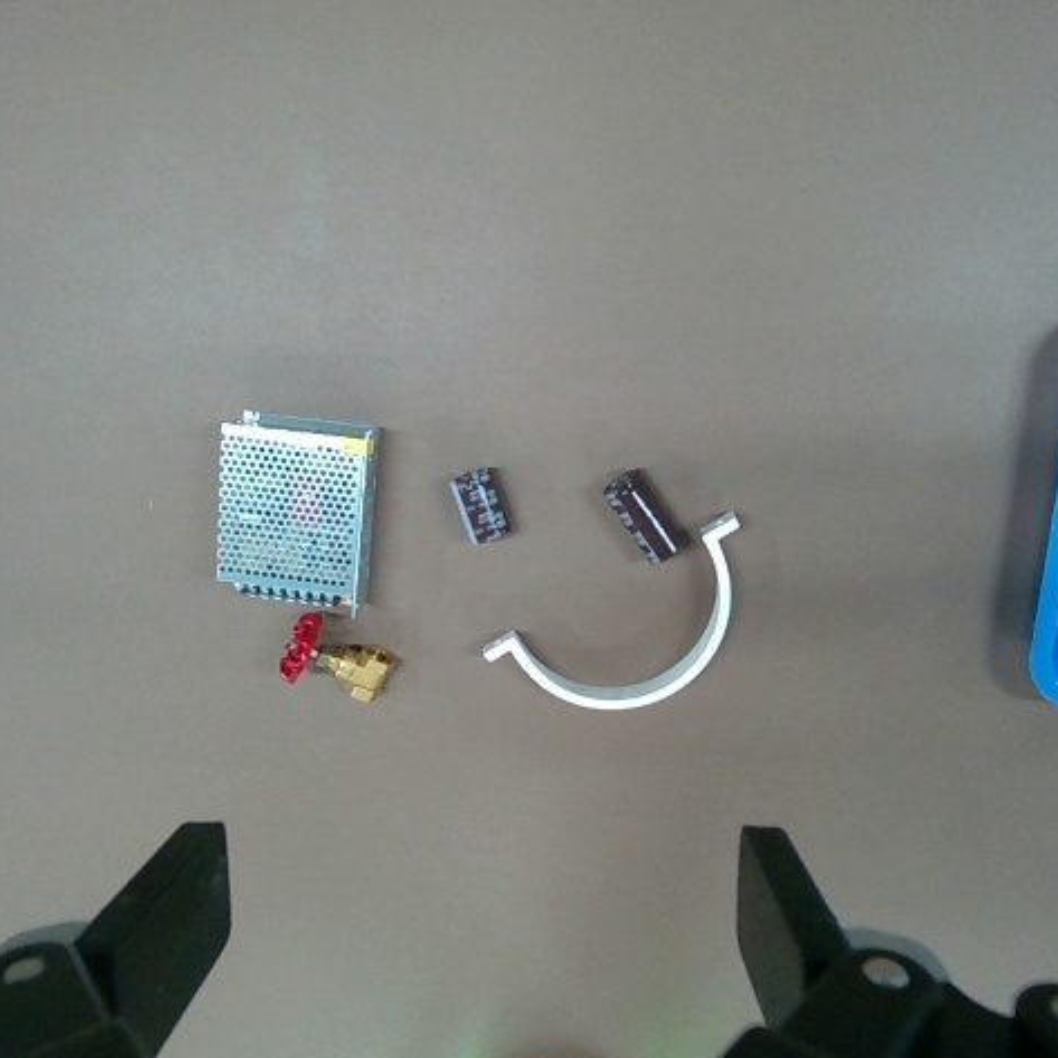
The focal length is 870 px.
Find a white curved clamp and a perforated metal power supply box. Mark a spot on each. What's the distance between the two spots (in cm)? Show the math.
White curved clamp: pixel (667, 683), depth ≈ 61.0 cm
Perforated metal power supply box: pixel (298, 475), depth ≈ 57.9 cm
Offset across the image ≈ 28.9 cm
Depth offset = 61.0 − 57.9 = 3.1 cm
Distance = √(offset across the image² + depth offset²) = √(28.9² + 3.1²) = 29.1 cm
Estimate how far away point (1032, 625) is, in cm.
60.7
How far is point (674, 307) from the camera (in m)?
0.58
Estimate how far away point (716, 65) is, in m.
0.54
